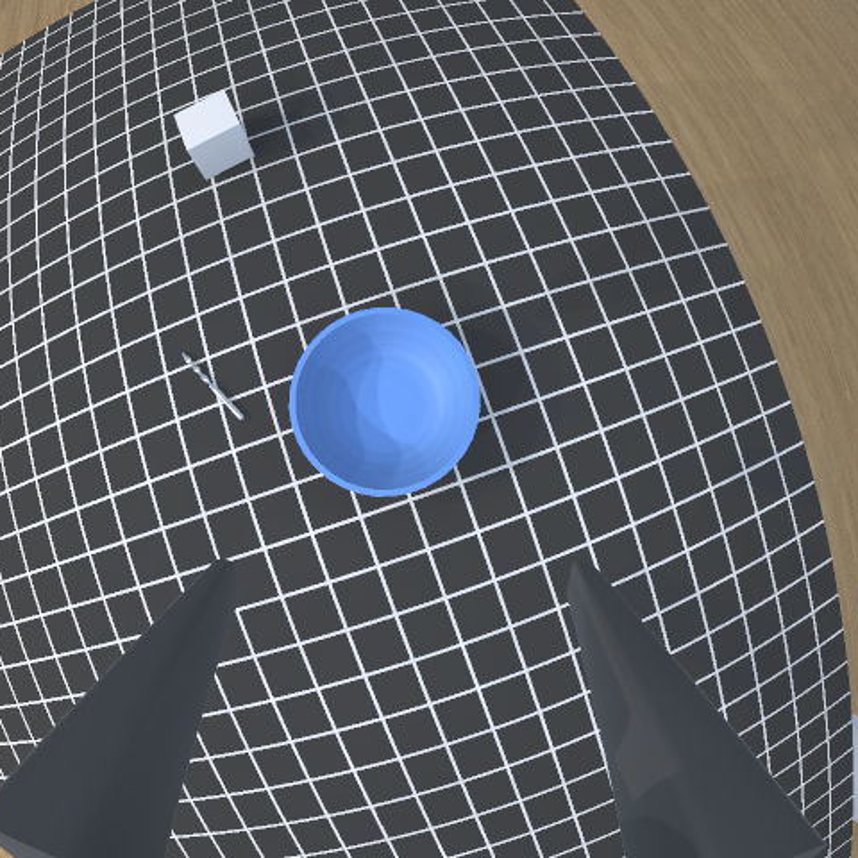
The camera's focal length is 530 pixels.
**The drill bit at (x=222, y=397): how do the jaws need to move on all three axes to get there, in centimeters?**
left 9.6cm, up 0.5cm, forward 12.9cm

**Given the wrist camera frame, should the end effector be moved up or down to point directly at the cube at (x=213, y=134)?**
up

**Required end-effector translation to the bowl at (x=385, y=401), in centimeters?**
left 1.3cm, up 0.2cm, forward 12.8cm

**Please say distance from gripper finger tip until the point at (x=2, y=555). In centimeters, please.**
27.3cm

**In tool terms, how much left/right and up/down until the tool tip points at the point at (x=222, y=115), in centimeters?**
left 10.5cm, up 15.3cm

